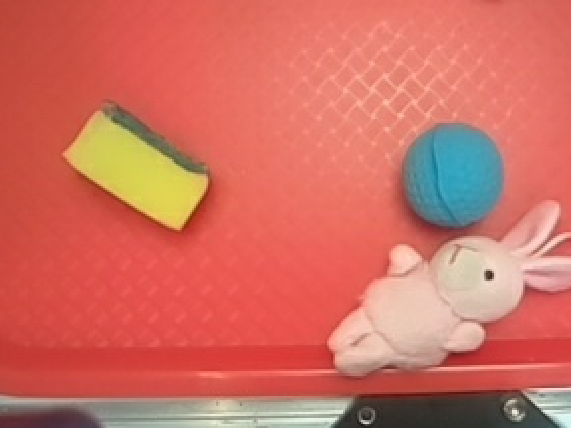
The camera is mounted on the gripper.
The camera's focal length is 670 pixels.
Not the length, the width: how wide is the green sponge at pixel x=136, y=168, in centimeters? 3.0 centimeters
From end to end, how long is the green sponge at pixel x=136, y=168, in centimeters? 5.5 centimeters
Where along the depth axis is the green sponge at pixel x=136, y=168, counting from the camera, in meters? 0.256 meters
